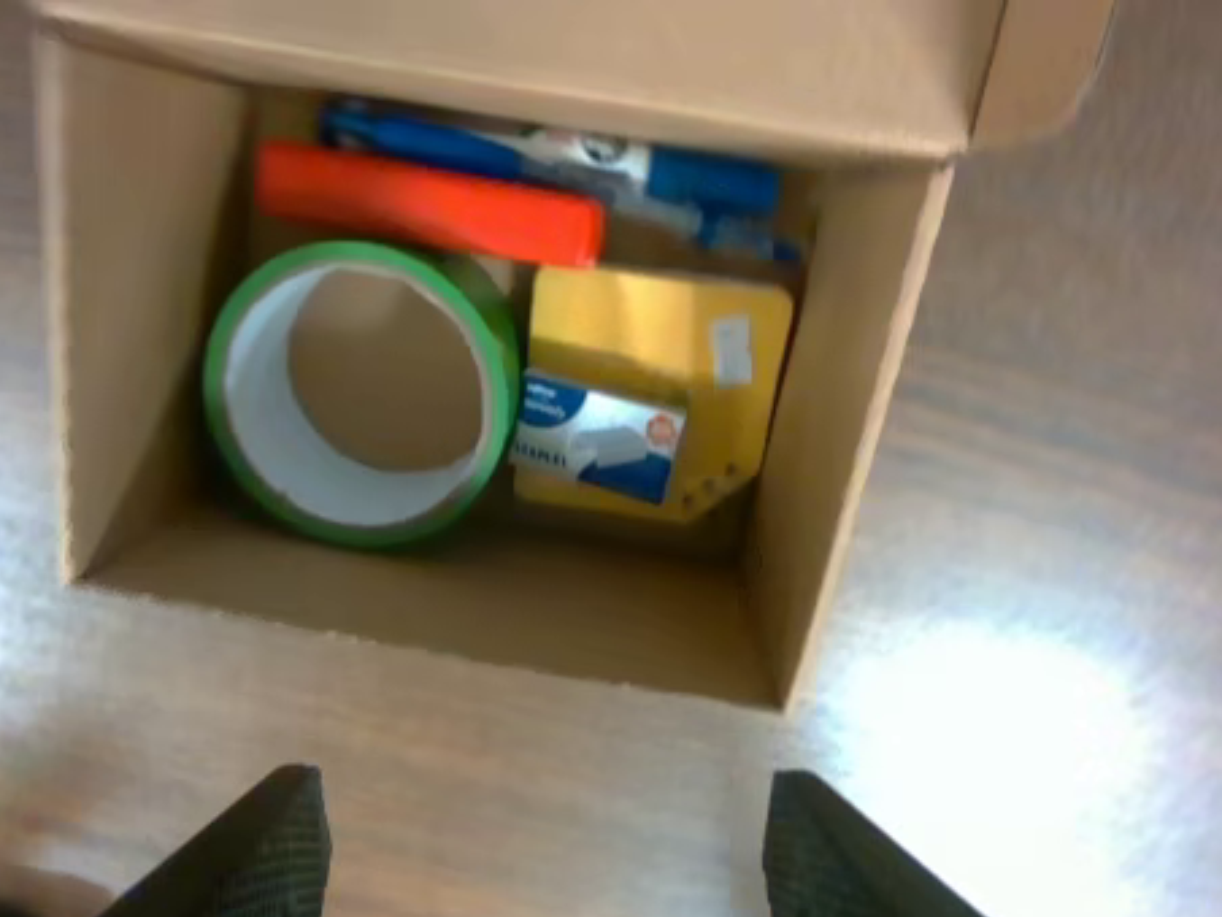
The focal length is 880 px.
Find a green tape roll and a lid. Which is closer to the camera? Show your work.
Green tape roll: at (355, 504), depth ≈ 27.9 cm
Lid: at (836, 77), depth ≈ 17.0 cm
Comparison: 17.0 < 27.9
Closer to the camera: lid
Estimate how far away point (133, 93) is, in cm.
21.5
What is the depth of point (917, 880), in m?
0.068
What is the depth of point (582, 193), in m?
0.257
